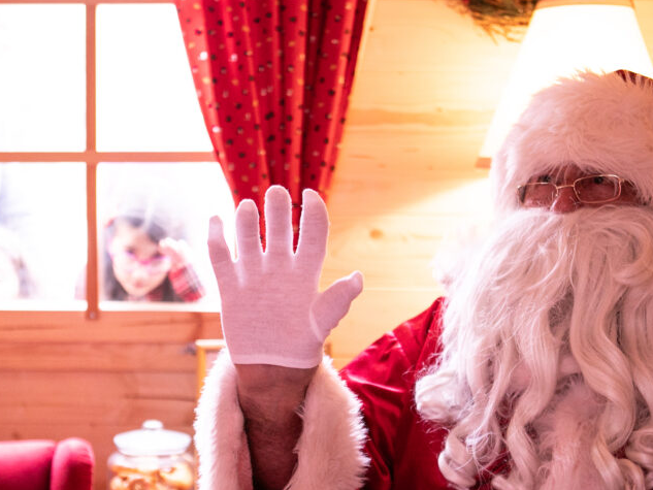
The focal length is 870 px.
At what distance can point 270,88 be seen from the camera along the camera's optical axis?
226cm

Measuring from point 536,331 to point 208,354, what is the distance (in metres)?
1.03

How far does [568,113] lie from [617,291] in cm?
32

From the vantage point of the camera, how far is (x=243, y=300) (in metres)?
1.19

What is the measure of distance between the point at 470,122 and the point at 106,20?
1.05m

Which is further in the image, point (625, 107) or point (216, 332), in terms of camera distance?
point (216, 332)

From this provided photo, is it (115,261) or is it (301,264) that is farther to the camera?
(115,261)

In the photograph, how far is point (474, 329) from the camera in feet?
4.69

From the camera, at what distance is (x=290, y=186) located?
2.27m

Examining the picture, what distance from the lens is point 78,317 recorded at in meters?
2.40

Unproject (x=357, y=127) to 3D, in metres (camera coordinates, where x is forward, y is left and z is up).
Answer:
(2.37, -0.08, 0.32)

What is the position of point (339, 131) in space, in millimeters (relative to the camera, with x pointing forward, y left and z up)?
(2287, -34, 295)

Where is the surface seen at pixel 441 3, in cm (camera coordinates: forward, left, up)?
(233, -30, 63)

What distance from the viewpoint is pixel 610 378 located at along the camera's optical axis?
130 cm

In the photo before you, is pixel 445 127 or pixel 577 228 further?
pixel 445 127

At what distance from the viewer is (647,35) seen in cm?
233

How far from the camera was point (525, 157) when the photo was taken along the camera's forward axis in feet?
4.97

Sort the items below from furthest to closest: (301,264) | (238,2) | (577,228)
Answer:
1. (238,2)
2. (577,228)
3. (301,264)

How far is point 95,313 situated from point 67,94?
25.0 inches

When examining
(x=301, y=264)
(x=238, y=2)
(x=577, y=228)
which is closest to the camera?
(x=301, y=264)

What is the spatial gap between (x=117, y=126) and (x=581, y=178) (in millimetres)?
1460

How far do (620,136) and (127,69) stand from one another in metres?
1.52

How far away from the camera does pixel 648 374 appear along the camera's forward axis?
131 centimetres
